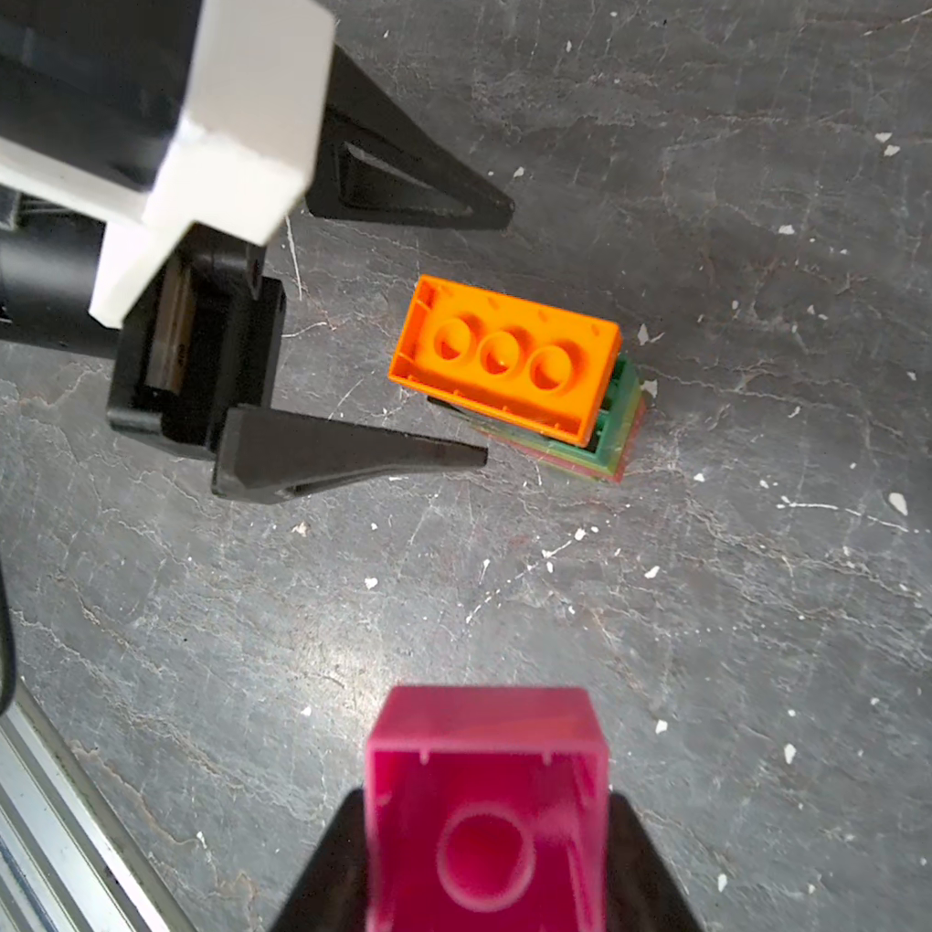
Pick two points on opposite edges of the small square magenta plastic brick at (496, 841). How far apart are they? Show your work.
True span: about 3.1 cm
Opposite edges: (368, 839), (605, 843)
Span in pixels = sqrt((605 - 368)^2 + (843 - 839)^2) = 237 px
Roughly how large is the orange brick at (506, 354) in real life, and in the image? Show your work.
True span: about 6.4 cm
Opposite edges: (406, 321), (605, 388)
Span in pixels = sqrt((605 - 406)^2 + (388 - 321)^2) = 210 px
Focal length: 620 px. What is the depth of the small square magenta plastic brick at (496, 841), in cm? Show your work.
Depth = focal length * true span / span in pixels = 620 * 3.1 / 237 = 8.1 cm
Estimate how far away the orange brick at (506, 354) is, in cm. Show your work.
Depth = focal length * true span / span in pixels = 620 * 6.4 / 210 = 18.9 cm
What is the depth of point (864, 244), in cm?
27.0
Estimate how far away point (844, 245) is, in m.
0.273
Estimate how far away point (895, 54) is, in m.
0.278
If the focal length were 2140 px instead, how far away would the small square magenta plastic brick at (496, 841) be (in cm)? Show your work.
Depth = focal length * true span / span in pixels = 2140 * 3.1 / 237 = 28.0 cm
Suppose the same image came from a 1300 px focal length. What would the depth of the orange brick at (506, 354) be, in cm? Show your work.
Depth = focal length * true span / span in pixels = 1300 * 6.4 / 210 = 39.6 cm
